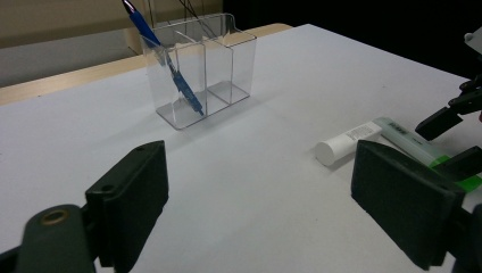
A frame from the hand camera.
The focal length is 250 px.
distance from the pen located at [135, 17] to the organizer located at [206, 50] is roughly 8 centimetres
Edge to edge, the organizer spans 13 centimetres.
